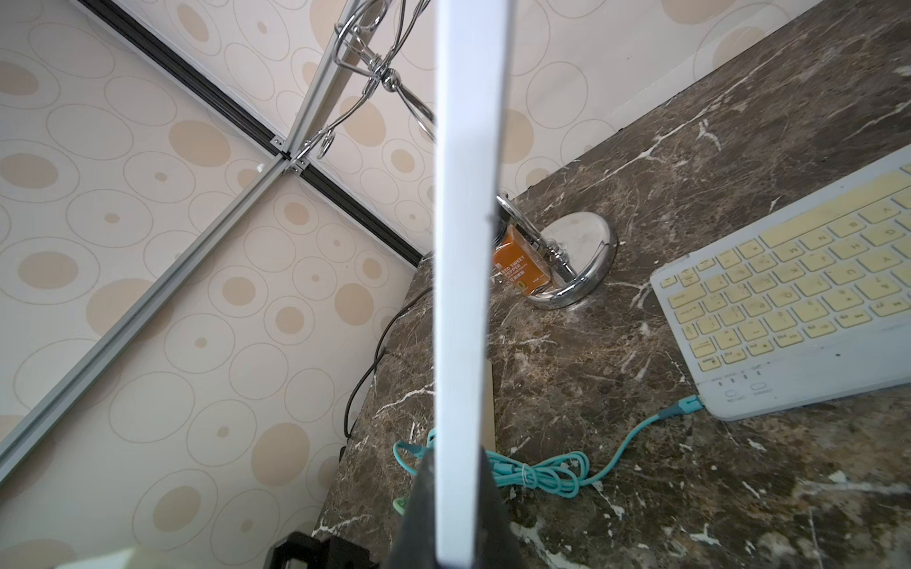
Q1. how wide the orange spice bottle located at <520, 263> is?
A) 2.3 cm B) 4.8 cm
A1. B

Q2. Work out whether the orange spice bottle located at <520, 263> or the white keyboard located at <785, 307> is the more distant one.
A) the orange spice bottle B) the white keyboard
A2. A

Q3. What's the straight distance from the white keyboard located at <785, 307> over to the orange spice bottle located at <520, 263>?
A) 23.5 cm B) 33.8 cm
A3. A

